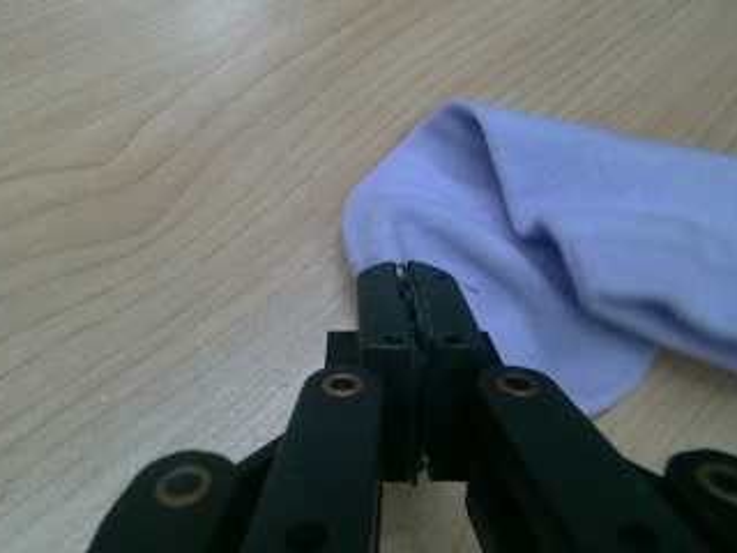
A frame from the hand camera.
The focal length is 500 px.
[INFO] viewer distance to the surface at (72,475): 9.4cm.
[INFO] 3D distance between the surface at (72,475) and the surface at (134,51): 12.0cm.
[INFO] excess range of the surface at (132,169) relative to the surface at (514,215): 2.0cm.
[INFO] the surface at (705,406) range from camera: 11.7cm.
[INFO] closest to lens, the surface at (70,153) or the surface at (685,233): The surface at (685,233).
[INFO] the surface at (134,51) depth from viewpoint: 14.6cm.
